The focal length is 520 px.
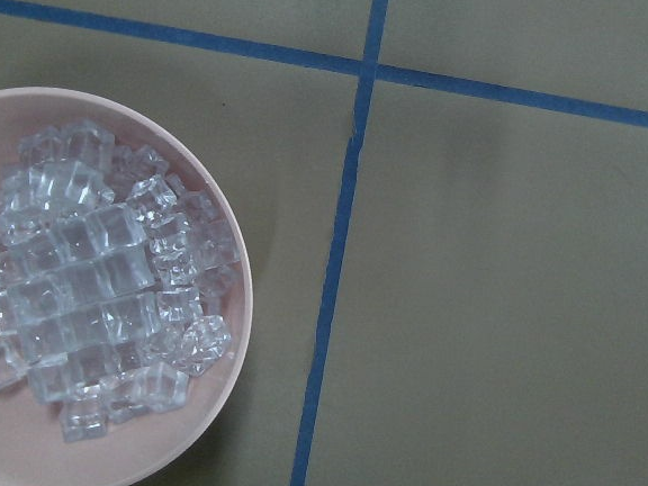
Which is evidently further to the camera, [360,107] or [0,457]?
[360,107]

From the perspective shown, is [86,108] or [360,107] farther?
[360,107]

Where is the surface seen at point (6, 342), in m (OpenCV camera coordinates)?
(-0.185, 0.058, 0.305)

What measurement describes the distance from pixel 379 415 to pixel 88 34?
0.32 meters

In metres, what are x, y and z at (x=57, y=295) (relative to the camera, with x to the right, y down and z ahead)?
(-0.148, 0.029, 0.291)

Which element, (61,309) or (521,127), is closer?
(61,309)

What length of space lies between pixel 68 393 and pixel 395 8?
0.31 meters

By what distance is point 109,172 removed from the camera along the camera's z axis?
29.1cm

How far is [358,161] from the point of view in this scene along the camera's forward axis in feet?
1.13

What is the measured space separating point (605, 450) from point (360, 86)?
12.00 inches

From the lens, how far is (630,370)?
1.176ft

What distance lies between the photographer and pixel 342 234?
1.144ft

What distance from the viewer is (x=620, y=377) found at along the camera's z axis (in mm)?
359

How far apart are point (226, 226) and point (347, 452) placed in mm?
189

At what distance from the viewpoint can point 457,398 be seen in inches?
14.11

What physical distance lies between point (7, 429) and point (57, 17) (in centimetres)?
25.5

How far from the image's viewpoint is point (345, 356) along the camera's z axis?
0.35m

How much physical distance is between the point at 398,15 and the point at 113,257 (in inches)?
9.16

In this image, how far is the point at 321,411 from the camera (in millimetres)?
358

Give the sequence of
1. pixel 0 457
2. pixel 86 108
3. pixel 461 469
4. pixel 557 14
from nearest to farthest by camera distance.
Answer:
1. pixel 86 108
2. pixel 0 457
3. pixel 557 14
4. pixel 461 469

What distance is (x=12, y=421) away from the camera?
0.30 metres

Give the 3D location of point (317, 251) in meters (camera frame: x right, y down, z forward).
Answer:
(-0.004, 0.006, 0.349)

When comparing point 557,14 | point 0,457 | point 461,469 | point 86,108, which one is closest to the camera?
point 86,108
